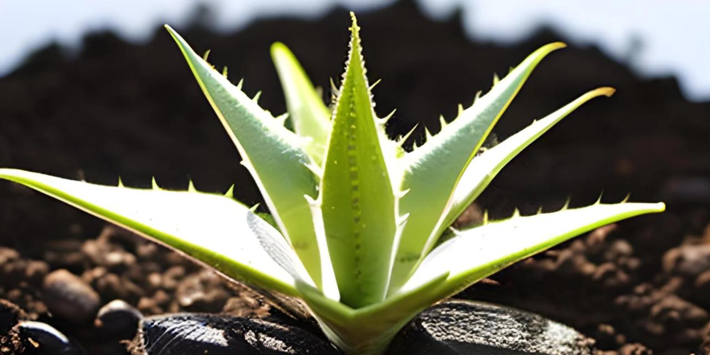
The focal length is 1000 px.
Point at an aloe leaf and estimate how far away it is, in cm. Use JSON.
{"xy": [357, 192], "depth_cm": 35.9}
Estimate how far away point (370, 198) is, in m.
0.362
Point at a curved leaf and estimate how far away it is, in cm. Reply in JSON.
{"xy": [512, 243], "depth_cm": 37.7}
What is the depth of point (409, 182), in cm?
41.1
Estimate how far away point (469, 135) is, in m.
0.417
